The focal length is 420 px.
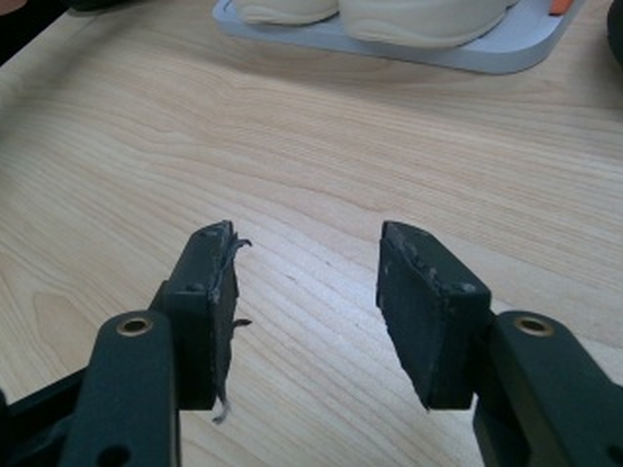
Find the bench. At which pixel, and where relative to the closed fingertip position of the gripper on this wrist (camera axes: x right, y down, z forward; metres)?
[368,146], offset (0.030, -0.050, 0.105)

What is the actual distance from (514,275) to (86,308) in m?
0.198

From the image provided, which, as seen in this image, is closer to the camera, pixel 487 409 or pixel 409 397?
pixel 487 409

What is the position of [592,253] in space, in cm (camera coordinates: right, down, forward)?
(10.0, 0.7, 16.0)

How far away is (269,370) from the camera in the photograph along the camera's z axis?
0.546ft

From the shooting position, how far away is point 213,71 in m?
0.298

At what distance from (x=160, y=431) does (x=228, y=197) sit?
18.3 cm

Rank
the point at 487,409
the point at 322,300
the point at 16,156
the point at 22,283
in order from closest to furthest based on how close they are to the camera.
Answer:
the point at 487,409
the point at 322,300
the point at 22,283
the point at 16,156

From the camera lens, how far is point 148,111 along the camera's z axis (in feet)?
0.962

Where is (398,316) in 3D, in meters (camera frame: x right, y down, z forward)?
(0.019, 0.018, 0.095)

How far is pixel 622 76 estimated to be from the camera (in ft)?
0.656

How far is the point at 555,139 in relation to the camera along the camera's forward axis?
0.627 ft

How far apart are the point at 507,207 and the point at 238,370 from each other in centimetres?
12.8

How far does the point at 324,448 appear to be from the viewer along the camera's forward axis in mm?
146

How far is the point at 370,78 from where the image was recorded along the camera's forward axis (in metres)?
0.246

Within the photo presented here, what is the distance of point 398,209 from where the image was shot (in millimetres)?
193

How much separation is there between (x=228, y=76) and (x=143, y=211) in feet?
0.380
